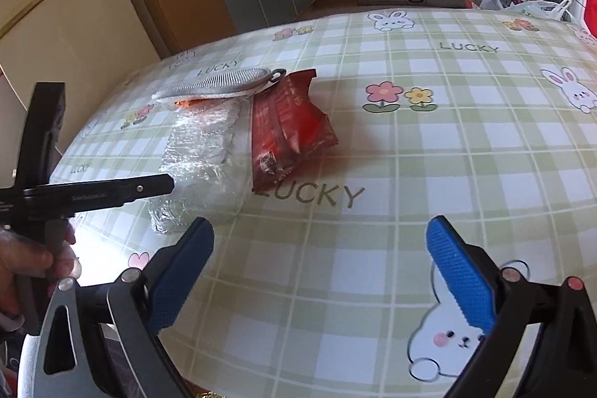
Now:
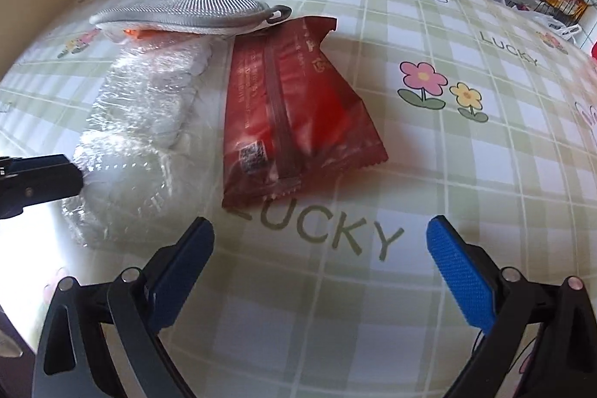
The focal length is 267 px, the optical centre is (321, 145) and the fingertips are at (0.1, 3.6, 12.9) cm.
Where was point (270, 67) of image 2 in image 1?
[272, 109]
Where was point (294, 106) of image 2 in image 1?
[287, 128]
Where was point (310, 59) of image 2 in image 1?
[293, 98]
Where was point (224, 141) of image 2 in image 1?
[252, 157]
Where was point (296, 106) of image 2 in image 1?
[288, 127]
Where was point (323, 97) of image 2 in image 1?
[302, 118]
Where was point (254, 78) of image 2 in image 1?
[265, 118]
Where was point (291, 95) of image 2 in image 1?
[285, 122]
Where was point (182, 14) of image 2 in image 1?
[215, 86]
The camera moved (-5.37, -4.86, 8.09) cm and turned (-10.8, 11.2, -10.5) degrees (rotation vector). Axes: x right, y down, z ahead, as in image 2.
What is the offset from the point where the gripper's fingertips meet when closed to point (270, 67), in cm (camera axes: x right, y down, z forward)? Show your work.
In image 1: (272, 109)
Lens distortion: small
With the camera's turn undone = (272, 109) rotated by (10.8, -11.2, 10.5) degrees = (225, 38)
Shift in x = 225 - 270 = -45 px
Pixels from centre = 225 - 321 = -96 px
Depth = (focal length · move right - pixels from centre · move ahead) / shift = (267 · (-5.37) - (-96) · 8.09) / (-45) = (-1433.79 - (-776.64)) / (-45) = -657.15 / (-45) = 14.6 cm
Right of the camera ≈ -2.9 cm
Down from the camera ≈ -4.4 cm
Offset = (right, down, depth) - fingertips = (-2.9, -4.4, 14.6) - (0.1, 3.6, 12.9) = (-3.0, -8.0, 1.7) cm
If I closed now, would that point be between the fingertips? no
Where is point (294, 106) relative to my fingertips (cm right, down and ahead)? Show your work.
In image 1: (287, 128)
Lens distortion: small
With the camera's turn undone = (287, 128) rotated by (10.8, -11.2, 10.5) degrees = (239, 63)
Shift in x = 239 - 294 = -55 px
Pixels from centre = 239 - 321 = -82 px
Depth = (focal length · move right - pixels from centre · move ahead) / shift = (267 · (-5.37) - (-82) · 8.09) / (-55) = (-1433.79 - (-663.38)) / (-55) = -770.41 / (-55) = 14.0 cm
Right of the camera = (x - centre x) · depth / focal length = (294 - 321) · 14.0 / 267 = -1.4 cm
Down from the camera = (y - centre y) · depth / focal length = (106 - 145) · 14.0 / 267 = -2.0 cm
Offset = (right, down, depth) - fingertips = (-1.4, -2.0, 14.0) - (0.1, 3.6, 12.9) = (-1.5, -5.6, 1.1) cm
If I closed now, would that point be between the fingertips? no
